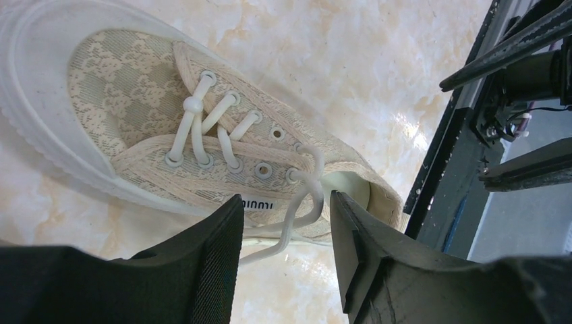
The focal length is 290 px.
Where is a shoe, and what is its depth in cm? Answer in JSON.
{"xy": [114, 86], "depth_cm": 14.2}
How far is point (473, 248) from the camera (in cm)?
41.2
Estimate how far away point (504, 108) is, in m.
0.415
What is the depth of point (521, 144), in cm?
47.5
